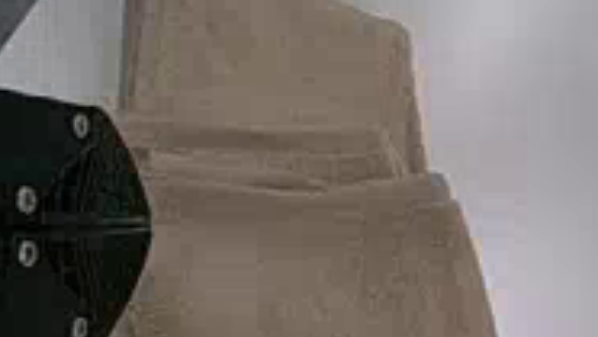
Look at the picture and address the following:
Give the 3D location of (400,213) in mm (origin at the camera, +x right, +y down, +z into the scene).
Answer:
(49, 22, 329)

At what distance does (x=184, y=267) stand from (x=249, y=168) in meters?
0.067

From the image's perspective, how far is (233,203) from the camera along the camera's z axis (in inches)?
12.15

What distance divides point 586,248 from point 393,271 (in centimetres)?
22.1

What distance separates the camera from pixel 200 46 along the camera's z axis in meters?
0.371

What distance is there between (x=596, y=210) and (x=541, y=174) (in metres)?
0.054

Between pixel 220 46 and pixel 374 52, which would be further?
pixel 374 52

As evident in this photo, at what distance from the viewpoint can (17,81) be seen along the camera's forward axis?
1.132 ft

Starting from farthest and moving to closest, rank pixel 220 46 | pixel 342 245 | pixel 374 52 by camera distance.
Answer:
pixel 374 52
pixel 220 46
pixel 342 245

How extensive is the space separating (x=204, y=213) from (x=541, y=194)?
283 mm

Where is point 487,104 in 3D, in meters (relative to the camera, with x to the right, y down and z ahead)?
(0.144, -0.049, 0.525)

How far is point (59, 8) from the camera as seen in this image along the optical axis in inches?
15.19

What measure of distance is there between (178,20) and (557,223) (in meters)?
0.288

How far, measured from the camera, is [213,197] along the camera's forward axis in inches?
12.03

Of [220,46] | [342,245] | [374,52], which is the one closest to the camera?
[342,245]

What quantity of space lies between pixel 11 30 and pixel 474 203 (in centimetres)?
124.8

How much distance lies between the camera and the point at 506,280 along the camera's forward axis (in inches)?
16.33

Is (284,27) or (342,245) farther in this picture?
(284,27)

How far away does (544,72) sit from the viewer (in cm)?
60.2

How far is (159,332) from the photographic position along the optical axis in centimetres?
26.4

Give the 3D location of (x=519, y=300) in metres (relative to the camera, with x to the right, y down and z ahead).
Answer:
(0.134, 0.080, 0.409)

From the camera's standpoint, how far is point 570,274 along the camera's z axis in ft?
1.465
